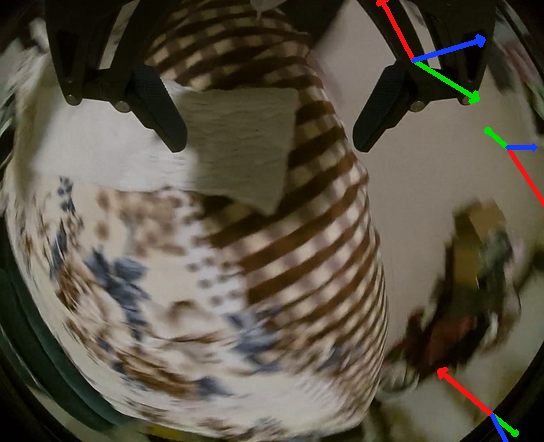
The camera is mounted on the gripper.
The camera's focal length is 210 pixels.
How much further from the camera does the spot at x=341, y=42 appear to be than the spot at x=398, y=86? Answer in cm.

approx. 43.9 centimetres

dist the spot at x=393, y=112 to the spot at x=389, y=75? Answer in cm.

approx. 1.8 centimetres

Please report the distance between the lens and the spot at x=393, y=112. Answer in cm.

approx. 7.4 centimetres

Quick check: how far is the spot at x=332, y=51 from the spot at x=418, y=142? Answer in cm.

approx. 45.6 centimetres

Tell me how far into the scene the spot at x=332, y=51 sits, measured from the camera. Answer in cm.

approx. 51.8 centimetres

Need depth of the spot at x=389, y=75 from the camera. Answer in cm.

approx. 6.7 centimetres

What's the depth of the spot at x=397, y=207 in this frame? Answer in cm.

approx. 66.5 centimetres

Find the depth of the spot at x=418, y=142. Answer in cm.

approx. 61.9 centimetres

